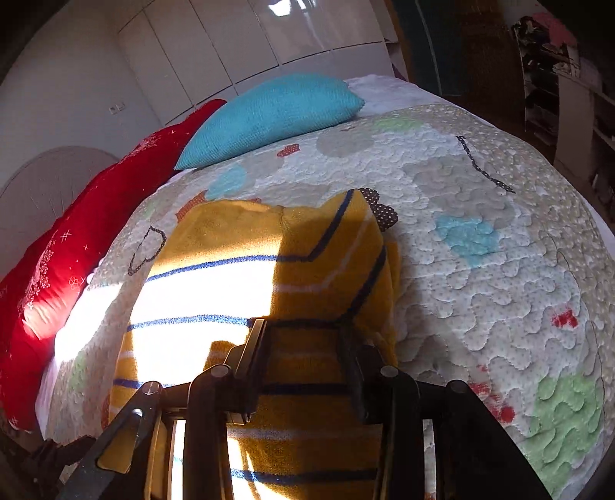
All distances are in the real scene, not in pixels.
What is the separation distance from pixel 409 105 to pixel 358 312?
1.753 feet

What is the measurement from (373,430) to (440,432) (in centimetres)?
3.1

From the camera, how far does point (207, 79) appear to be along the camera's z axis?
56.90 inches

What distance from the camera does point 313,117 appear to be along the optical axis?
15.17 inches

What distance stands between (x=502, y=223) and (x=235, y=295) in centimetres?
21.8

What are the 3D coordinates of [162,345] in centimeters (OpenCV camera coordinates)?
(-8.5, 4.9, 11.8)

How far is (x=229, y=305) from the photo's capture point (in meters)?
0.12

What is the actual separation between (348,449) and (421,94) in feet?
2.52

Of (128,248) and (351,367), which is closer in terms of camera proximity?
(351,367)

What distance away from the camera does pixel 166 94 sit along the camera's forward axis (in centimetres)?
150.4

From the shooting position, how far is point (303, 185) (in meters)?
0.30

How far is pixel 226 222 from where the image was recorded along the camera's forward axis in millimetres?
204

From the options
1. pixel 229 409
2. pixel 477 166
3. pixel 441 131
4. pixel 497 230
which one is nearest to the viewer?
pixel 229 409

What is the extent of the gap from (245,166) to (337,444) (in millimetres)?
434

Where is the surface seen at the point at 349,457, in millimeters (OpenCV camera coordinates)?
(18, 78, 71)

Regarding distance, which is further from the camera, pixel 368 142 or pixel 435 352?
pixel 368 142

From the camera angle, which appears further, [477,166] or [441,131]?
[441,131]

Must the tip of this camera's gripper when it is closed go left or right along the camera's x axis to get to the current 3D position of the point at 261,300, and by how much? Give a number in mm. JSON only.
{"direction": "left", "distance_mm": 24}

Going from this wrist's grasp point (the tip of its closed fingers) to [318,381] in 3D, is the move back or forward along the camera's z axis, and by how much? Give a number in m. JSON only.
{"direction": "back", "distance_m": 0.038}

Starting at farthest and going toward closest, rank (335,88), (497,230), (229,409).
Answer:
1. (335,88)
2. (497,230)
3. (229,409)

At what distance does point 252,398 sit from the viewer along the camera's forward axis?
70mm

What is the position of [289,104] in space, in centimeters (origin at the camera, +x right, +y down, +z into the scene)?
(-2.7, -30.7, 37.9)

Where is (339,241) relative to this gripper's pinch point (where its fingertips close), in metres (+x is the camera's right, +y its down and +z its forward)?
(0.021, -0.051, 0.016)

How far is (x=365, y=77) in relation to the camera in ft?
2.67

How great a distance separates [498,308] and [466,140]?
238 millimetres

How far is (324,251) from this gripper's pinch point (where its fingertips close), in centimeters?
4.7

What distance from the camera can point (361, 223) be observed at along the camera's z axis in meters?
0.16
